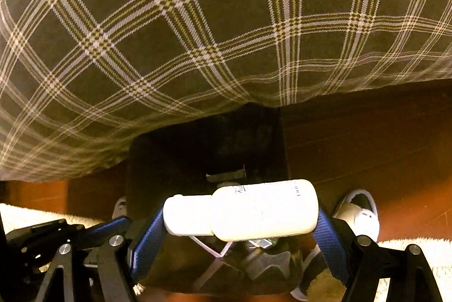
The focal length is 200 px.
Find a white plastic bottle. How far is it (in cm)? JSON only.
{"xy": [279, 208], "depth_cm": 8.9}
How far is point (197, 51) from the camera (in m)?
0.07
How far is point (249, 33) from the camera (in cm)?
6.5
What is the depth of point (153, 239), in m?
0.08
